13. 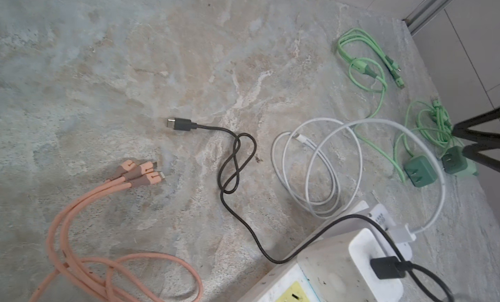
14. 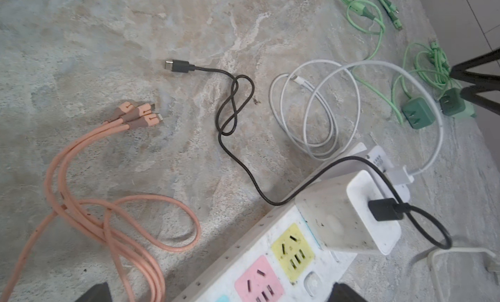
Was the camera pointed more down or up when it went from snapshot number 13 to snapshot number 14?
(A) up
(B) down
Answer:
(B) down
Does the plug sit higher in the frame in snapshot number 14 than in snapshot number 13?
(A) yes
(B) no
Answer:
(A) yes
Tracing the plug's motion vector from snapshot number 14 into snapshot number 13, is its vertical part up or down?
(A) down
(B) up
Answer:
(A) down
